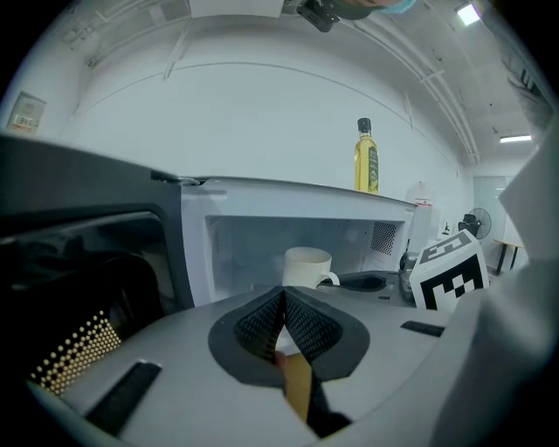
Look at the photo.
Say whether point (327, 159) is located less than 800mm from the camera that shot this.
Yes.
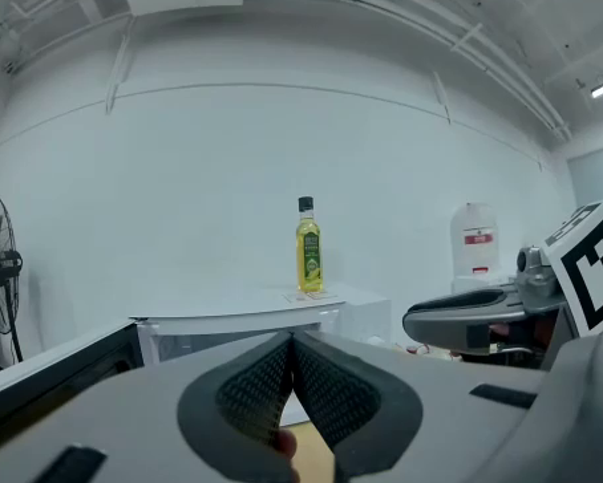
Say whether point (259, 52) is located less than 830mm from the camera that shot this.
No.
